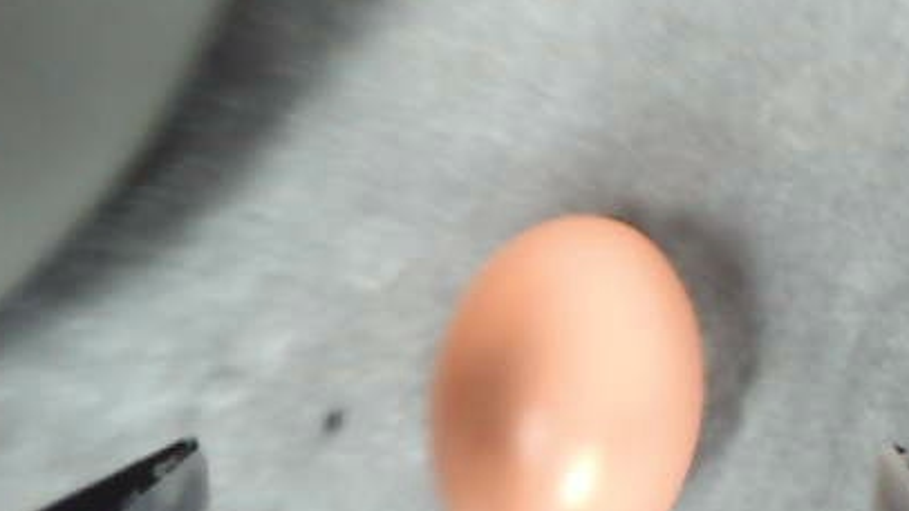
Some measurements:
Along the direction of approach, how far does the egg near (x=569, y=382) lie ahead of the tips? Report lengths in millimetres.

14 millimetres

